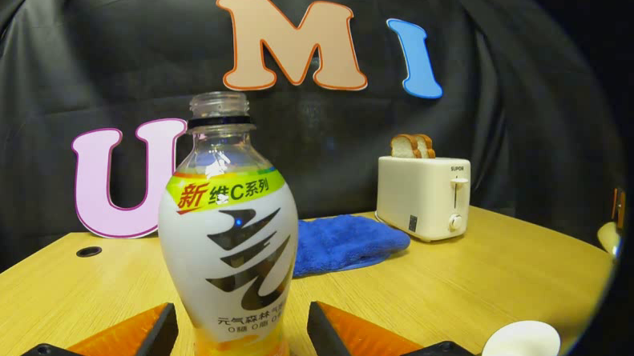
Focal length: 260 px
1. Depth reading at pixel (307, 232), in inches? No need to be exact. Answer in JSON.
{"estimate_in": 16}
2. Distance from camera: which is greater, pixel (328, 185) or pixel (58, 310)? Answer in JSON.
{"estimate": "pixel (328, 185)"}
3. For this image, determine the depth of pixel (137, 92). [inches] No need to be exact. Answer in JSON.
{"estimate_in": 17}
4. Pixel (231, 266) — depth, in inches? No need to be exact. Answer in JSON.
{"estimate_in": 3}
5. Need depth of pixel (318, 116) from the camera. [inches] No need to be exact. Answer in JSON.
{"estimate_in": 23}
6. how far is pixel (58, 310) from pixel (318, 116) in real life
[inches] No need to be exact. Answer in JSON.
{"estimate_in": 25}
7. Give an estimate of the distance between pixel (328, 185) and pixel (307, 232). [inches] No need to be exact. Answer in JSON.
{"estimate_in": 9}
